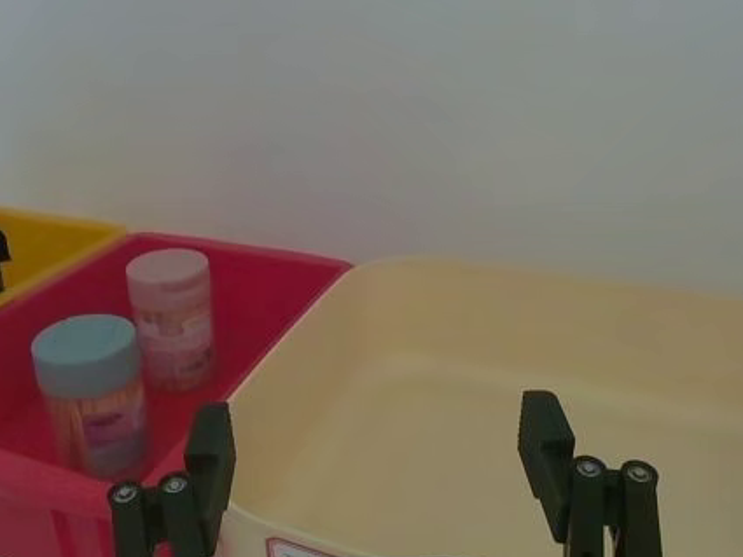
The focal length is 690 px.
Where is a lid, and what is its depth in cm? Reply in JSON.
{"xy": [88, 355], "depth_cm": 32.2}
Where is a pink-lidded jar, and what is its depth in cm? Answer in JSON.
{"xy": [168, 280], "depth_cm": 40.0}
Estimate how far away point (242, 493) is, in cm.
31.4
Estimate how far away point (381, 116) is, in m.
0.481
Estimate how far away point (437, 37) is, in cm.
44.9
